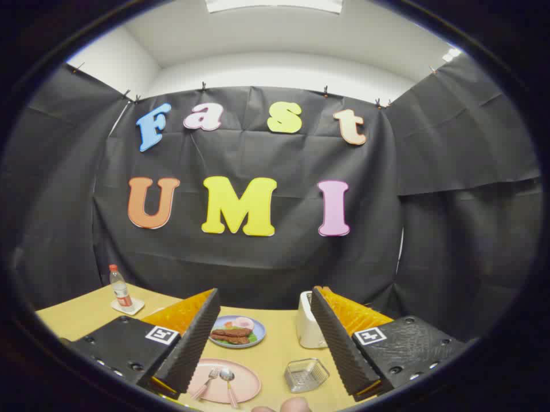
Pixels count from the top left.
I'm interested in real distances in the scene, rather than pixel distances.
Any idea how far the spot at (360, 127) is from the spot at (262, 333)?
120.9 centimetres.
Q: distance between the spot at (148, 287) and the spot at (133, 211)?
48.2 centimetres.
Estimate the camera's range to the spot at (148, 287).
72.0 centimetres.
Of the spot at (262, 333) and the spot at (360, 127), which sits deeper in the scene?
The spot at (360, 127).
